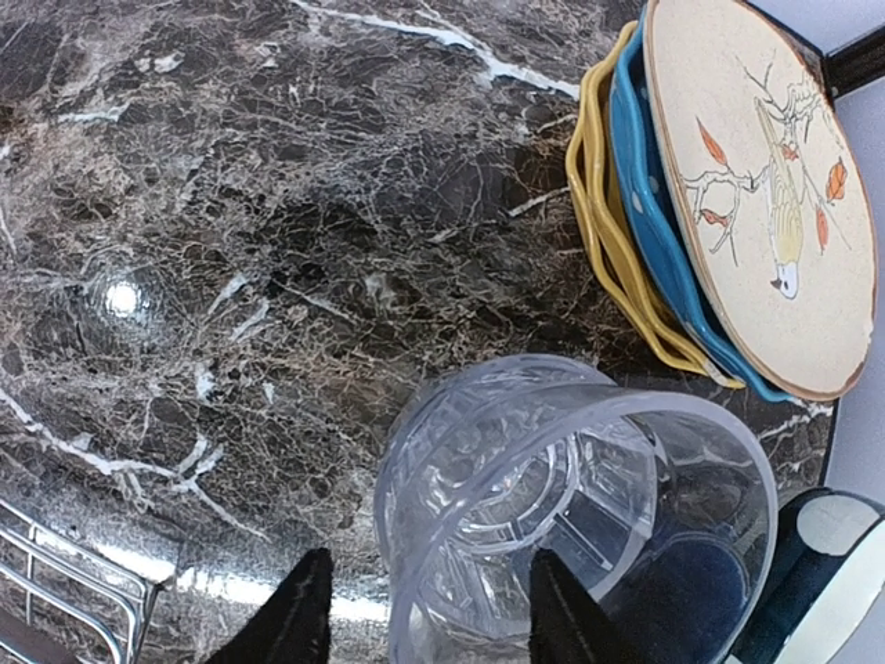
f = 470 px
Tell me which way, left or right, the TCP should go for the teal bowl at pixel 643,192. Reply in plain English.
From the hand's current position, the teal bowl at pixel 643,192 is to the right.
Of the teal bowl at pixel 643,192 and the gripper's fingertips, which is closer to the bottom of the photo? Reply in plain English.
The gripper's fingertips are closer to the bottom edge than the teal bowl at pixel 643,192.
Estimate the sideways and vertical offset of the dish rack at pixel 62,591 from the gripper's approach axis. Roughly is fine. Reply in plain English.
To line the gripper up with the dish rack at pixel 62,591 in its own frame, it should move 20 centimeters to the left and 12 centimeters down.
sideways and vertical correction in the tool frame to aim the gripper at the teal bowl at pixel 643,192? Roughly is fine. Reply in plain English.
Aligning the claw with the teal bowl at pixel 643,192 in the gripper frame takes 7 centimeters to the right and 7 centimeters up.
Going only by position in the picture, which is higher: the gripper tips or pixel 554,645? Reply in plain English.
The gripper tips are higher in the picture.
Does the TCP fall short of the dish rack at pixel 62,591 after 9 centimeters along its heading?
No
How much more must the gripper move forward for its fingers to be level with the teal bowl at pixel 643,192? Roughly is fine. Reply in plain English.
Counting only the direction the gripper points, the teal bowl at pixel 643,192 is ahead of the jaw tips by 8 centimeters.
